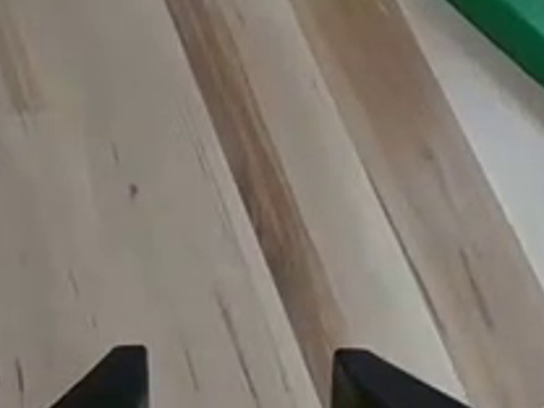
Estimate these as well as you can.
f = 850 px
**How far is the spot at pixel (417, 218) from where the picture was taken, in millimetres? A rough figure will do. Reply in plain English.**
Seen from the camera, the spot at pixel (417, 218) lies at a depth of 265 mm.

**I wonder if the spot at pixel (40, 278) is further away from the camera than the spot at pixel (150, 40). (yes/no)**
No

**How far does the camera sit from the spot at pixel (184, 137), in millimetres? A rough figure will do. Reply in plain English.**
The distance from the camera to the spot at pixel (184, 137) is 246 mm.

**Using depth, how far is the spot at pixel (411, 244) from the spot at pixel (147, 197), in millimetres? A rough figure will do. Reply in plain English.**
The segment joining the spot at pixel (411, 244) and the spot at pixel (147, 197) has a length of 81 mm.

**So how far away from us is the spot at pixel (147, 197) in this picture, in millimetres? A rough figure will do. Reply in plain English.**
The range from the camera to the spot at pixel (147, 197) is 232 mm.

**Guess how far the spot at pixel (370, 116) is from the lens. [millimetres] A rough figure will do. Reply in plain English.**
Looking through the camera, the spot at pixel (370, 116) is about 278 mm away.

